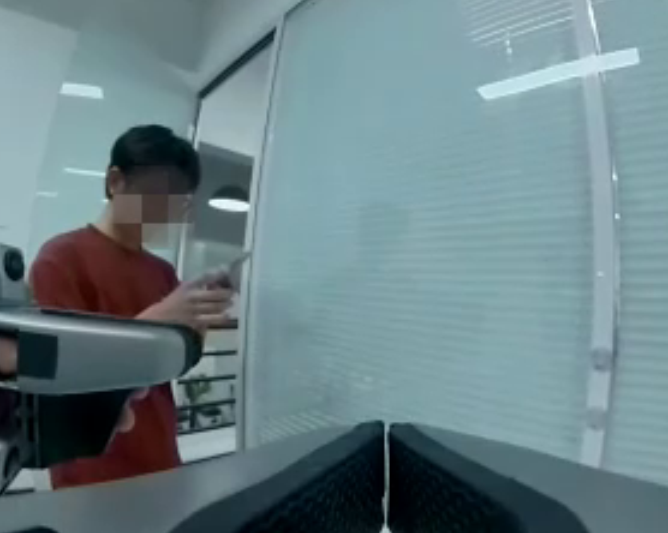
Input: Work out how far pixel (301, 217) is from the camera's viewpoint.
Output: 1.094 m
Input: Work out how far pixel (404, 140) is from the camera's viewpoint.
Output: 0.817 m
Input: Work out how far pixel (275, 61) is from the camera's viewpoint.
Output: 1.319 m
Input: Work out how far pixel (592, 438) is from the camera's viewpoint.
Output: 0.462 m
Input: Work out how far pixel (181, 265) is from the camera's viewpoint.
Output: 2.115 m
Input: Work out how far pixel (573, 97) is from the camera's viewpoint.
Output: 0.525 m
